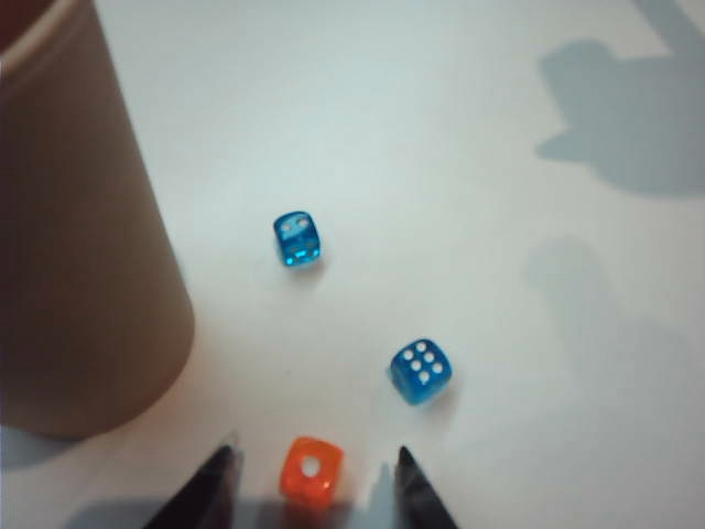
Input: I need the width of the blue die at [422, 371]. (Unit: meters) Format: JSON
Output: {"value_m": 0.014}
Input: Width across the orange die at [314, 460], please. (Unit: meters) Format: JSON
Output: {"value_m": 0.012}
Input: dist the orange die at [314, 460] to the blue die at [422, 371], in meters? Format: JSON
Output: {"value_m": 0.032}
